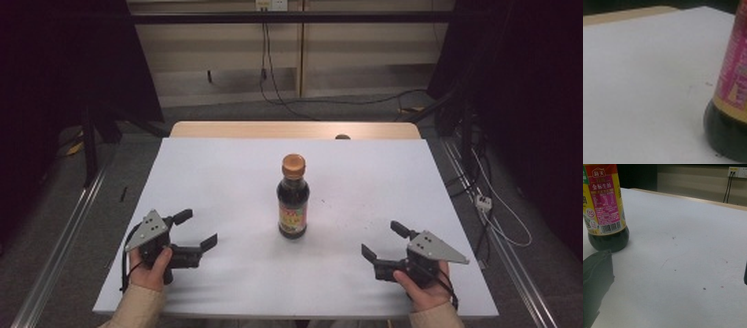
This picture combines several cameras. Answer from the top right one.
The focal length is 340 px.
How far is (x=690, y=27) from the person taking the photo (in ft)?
1.93

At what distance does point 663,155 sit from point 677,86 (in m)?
0.13

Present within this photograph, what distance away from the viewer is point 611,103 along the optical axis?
1.026 feet

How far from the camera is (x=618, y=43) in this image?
464 millimetres

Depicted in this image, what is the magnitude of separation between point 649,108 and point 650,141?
0.05m

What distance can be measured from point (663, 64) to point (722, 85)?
168mm

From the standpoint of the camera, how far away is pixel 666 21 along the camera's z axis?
23.67 inches

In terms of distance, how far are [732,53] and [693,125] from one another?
80 mm

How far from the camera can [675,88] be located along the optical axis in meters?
0.37

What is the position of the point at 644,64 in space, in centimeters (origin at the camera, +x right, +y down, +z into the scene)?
(-2.5, -2.0, 41.2)

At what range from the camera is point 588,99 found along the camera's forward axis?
1.028 ft

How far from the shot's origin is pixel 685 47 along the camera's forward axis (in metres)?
0.49

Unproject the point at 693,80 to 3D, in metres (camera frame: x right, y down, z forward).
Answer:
(0.030, -0.001, 0.393)

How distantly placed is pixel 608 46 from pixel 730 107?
0.24 m

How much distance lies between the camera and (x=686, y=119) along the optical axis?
311 mm

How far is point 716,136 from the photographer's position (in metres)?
0.27

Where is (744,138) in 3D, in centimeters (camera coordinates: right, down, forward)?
(5.7, 4.1, 25.5)
